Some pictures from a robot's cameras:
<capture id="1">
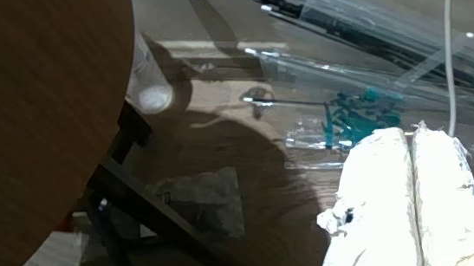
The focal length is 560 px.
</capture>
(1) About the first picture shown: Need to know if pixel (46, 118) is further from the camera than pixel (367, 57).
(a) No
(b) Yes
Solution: a
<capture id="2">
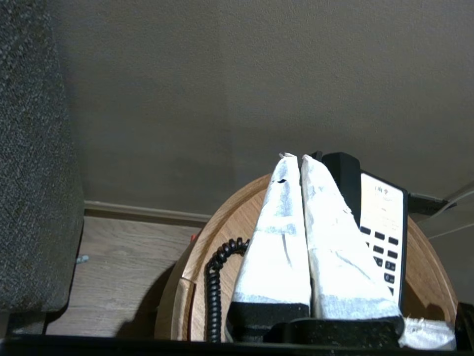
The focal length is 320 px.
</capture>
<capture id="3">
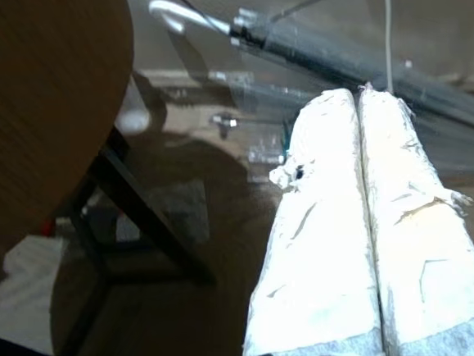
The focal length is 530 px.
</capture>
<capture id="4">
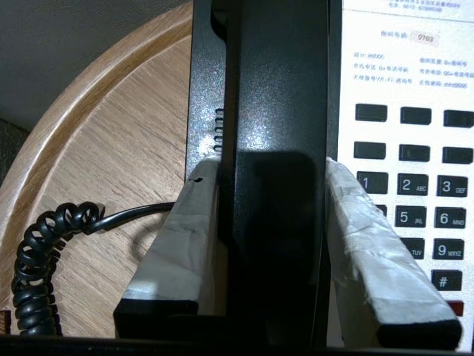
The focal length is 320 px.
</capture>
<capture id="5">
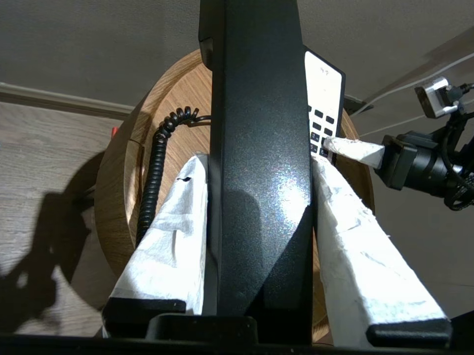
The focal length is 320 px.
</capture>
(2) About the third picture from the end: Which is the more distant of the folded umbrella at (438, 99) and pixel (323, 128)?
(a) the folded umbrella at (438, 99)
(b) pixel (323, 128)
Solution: a
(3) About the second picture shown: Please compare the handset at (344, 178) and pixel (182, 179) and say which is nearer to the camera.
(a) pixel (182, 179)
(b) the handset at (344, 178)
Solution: b
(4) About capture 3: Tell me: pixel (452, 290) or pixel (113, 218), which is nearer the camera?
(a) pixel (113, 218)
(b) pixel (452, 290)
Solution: b
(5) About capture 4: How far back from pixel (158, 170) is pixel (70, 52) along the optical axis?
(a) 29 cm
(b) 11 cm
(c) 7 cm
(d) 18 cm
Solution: d
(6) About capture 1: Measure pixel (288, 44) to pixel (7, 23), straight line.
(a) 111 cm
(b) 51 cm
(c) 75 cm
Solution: b
